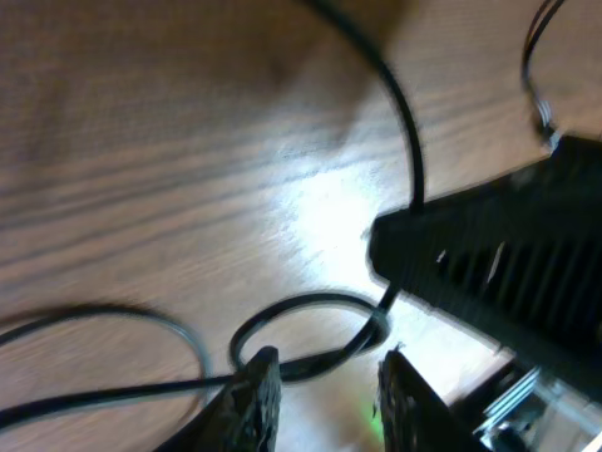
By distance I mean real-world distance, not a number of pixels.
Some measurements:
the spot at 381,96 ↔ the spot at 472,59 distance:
0.06 metres
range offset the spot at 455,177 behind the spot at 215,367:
0.03 metres
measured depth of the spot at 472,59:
0.20 metres
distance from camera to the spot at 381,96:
0.18 metres
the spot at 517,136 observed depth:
0.25 metres
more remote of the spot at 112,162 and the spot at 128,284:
The spot at 128,284
